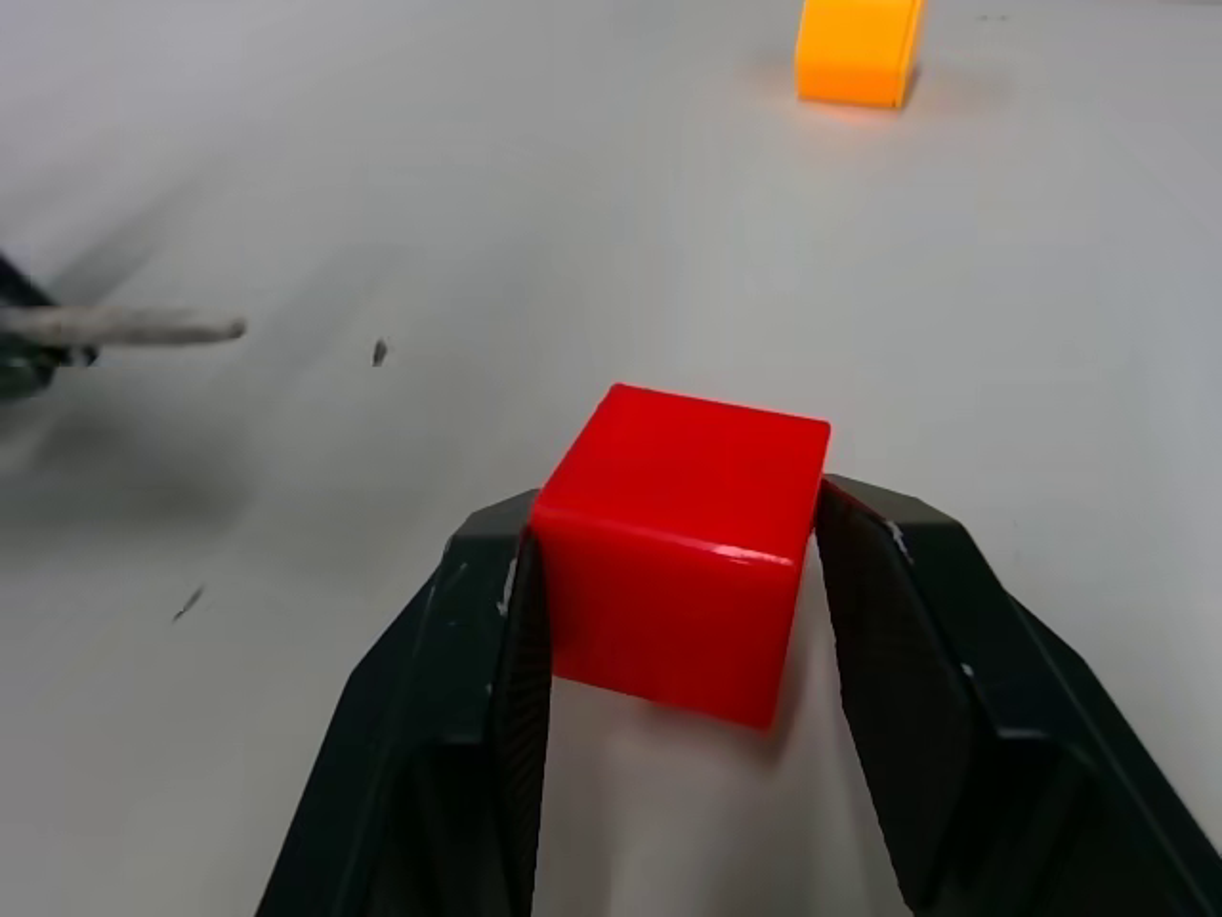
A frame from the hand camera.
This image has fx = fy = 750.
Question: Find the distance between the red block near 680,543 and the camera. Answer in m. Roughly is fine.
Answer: about 0.08 m

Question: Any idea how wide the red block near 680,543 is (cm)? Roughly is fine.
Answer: about 3 cm

